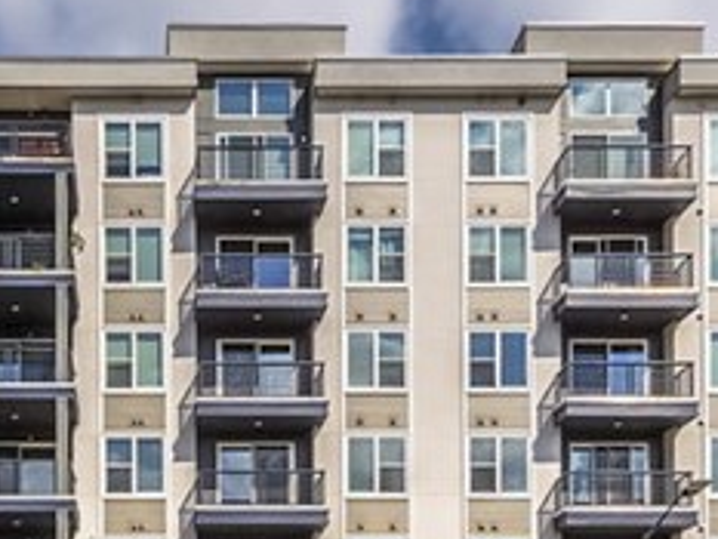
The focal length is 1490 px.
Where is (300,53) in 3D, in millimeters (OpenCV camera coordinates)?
(-1863, -6702, 47085)

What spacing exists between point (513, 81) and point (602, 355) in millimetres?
8939

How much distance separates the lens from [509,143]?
47269 mm

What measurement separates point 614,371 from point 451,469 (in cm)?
583

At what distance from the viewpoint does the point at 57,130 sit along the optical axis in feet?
149

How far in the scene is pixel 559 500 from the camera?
4560 cm

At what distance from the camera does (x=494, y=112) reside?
4723 centimetres

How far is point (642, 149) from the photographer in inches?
1852

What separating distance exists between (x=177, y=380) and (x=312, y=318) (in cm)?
458

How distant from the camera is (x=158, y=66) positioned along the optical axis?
151 feet

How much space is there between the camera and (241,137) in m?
46.8

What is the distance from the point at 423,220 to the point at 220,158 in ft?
21.6

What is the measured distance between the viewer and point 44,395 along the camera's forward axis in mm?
41973

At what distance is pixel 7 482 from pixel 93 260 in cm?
762

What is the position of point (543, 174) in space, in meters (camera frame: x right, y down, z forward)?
(5.69, -2.92, 47.26)

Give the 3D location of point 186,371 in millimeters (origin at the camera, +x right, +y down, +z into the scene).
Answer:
(-5299, 3118, 45416)

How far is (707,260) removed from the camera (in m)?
47.5

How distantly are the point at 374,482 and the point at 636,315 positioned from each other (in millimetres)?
9438
